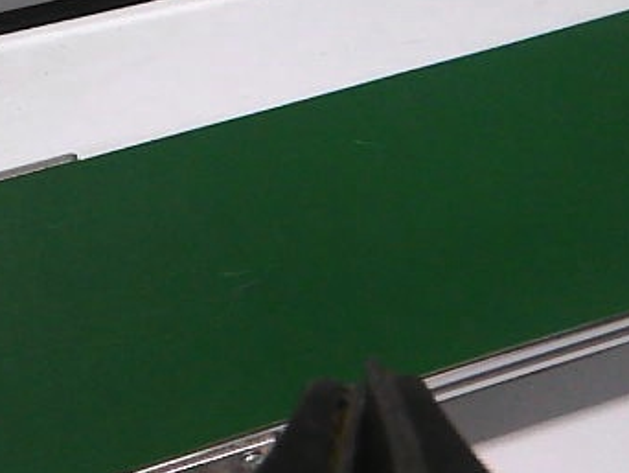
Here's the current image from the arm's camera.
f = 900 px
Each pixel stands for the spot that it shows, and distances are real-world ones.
If I drew a straight line from point (411,398) to point (89,138), how long would it be? Reply in plain English.
~42.3cm
If I drew a straight line from point (359,168) to point (491,199), how long would it be? Reply in plain English.
~5.7cm
If I drew a straight line from point (265,223) to point (52,8), how long would it be? Reply in plain English.
~27.5cm
So how far away from us is point (617,369) in this picture? Reply in plain English.
Around 36.8cm.
Of the two, point (411,398) and point (359,168), which is closest to the camera? Reply in plain English.
Point (411,398) sits closer.
is point (491,199) more distant from the lens than point (89,138)
no
depth check: point (52,8) vs point (265,223), which is farther
Reply in plain English.
The farther one is point (52,8).
